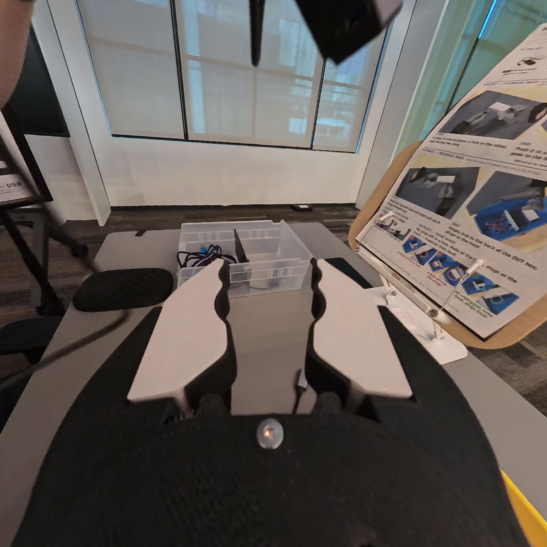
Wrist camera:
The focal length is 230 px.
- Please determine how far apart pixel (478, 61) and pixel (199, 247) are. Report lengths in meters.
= 4.76
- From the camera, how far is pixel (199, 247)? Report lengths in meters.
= 0.64
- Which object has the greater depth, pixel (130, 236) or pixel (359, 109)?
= pixel (359, 109)
